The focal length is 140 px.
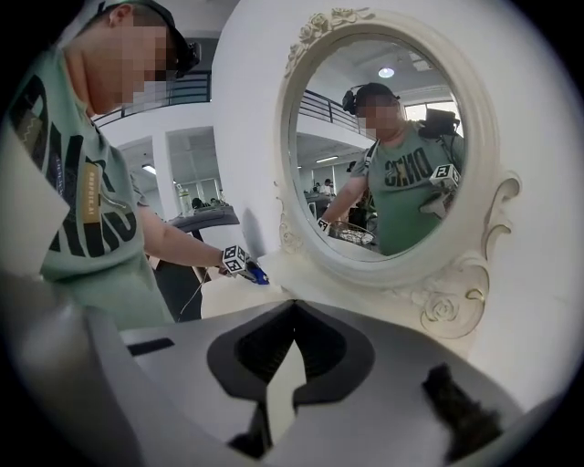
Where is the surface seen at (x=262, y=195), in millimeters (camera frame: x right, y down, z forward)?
(-176, -208, 729)

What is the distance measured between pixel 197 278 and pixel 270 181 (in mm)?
671

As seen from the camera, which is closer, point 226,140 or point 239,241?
point 239,241

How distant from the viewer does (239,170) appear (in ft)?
3.186

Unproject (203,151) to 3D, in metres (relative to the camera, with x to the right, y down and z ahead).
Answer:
(-2.054, -1.855, 2.535)

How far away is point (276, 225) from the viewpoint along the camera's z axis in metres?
0.659

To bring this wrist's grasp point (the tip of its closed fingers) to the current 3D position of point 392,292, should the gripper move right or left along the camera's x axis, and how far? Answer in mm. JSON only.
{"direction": "right", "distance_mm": 217}

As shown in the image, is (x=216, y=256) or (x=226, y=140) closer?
(x=216, y=256)

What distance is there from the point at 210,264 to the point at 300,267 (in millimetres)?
348

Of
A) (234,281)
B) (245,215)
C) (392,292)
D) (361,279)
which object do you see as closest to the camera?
(392,292)

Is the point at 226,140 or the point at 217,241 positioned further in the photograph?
the point at 226,140

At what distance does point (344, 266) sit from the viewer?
1.144 feet

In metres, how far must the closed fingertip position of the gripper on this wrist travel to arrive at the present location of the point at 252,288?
0.522

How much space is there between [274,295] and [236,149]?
105.0cm

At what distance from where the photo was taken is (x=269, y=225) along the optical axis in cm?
76.2

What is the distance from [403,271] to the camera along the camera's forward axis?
215 millimetres

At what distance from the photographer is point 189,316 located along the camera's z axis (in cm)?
67.0

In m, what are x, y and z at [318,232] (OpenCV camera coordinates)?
(0.081, -0.005, 0.455)

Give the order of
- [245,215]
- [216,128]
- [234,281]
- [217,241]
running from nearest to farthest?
1. [234,281]
2. [217,241]
3. [245,215]
4. [216,128]

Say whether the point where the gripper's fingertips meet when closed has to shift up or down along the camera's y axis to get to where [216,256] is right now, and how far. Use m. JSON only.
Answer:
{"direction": "down", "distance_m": 0.037}

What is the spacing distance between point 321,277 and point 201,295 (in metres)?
0.731

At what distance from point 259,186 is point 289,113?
0.427 metres

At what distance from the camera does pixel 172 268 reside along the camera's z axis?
1.938ft

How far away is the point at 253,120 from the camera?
23.32 inches

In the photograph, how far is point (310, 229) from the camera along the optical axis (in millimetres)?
461

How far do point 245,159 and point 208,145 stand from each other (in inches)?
98.15

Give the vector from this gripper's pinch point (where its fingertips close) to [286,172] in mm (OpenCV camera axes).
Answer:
(-22, -261, 343)
